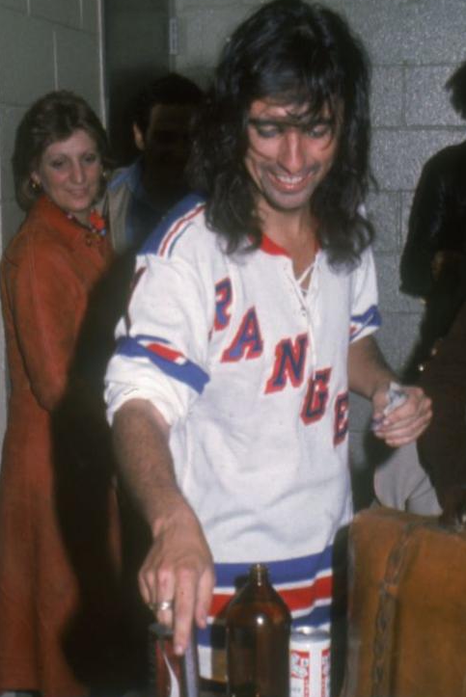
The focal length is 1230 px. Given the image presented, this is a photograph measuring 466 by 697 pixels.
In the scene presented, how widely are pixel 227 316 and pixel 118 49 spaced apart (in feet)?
8.65

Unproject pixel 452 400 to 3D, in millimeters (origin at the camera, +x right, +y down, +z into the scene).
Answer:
(413, 99, 2336)

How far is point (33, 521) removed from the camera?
3.26 m

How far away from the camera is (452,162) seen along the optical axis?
4.52 meters

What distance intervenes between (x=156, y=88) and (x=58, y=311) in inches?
40.9

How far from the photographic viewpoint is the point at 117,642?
3.36 metres

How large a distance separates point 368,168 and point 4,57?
152 centimetres

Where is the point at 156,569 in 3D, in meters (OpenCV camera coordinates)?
(-0.08, 0.23, 1.30)

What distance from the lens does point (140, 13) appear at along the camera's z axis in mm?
4494

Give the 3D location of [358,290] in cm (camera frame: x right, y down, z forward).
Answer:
(21, -10, 211)

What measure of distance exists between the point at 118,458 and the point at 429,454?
743 mm

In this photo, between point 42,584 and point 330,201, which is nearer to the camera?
point 330,201

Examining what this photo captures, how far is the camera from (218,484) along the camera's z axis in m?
1.87

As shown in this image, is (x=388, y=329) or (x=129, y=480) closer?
(x=129, y=480)

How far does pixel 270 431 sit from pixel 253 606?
30cm

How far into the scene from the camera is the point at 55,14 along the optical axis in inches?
144

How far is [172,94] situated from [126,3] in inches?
24.3

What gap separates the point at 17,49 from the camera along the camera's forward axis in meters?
3.36

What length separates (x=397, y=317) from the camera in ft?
16.1

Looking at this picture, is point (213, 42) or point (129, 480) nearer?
point (129, 480)

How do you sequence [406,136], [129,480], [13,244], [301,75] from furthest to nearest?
[406,136]
[13,244]
[301,75]
[129,480]

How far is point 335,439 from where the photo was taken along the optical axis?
1.98 meters

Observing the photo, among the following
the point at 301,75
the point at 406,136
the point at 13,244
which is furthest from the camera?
the point at 406,136
